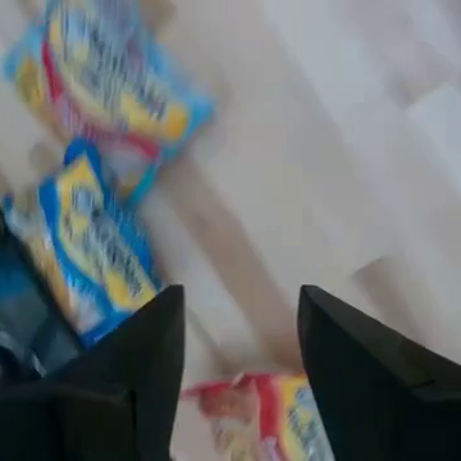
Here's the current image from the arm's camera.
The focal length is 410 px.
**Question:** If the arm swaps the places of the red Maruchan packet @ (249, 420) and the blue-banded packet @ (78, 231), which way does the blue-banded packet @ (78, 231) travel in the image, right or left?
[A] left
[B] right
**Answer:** B

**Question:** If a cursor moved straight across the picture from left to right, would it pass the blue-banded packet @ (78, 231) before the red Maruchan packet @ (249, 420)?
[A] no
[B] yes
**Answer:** B

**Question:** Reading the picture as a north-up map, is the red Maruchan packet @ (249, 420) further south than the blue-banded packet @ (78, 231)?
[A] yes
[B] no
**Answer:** A

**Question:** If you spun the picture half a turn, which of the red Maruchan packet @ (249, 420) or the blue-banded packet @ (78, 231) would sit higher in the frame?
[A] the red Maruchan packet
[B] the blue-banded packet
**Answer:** A

